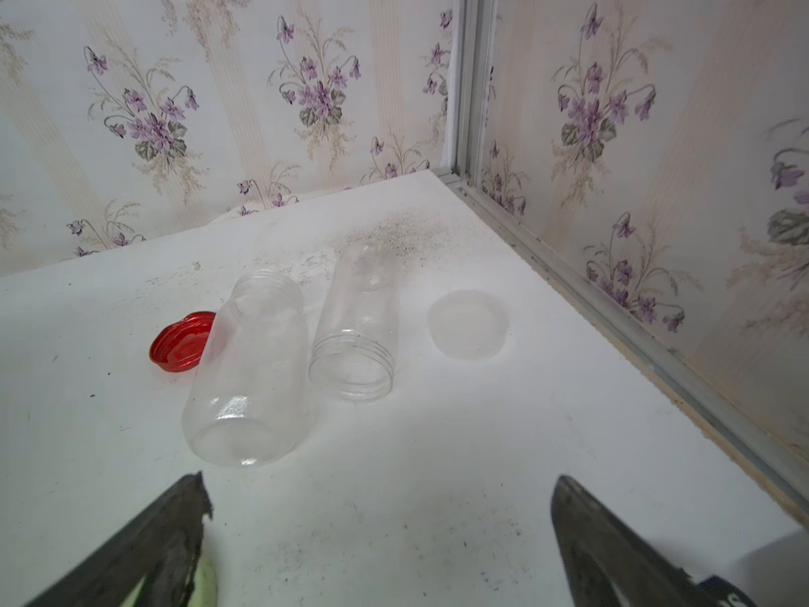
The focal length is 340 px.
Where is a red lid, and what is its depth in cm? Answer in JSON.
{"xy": [177, 346], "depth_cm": 31.9}
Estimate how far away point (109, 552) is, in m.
0.068
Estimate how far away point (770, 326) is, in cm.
25.5
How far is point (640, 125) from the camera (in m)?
0.311
